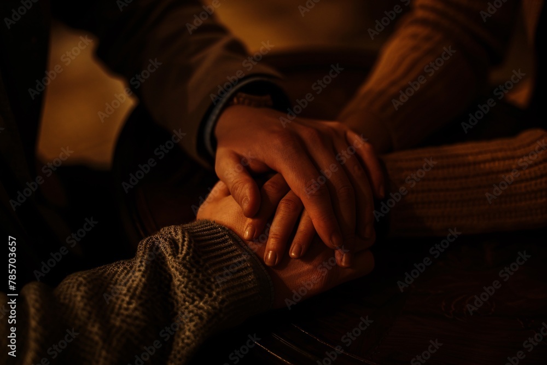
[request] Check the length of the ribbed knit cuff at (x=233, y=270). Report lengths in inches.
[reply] Approx. 3.2 in
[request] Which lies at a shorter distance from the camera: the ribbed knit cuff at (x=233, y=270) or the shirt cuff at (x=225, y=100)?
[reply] The ribbed knit cuff
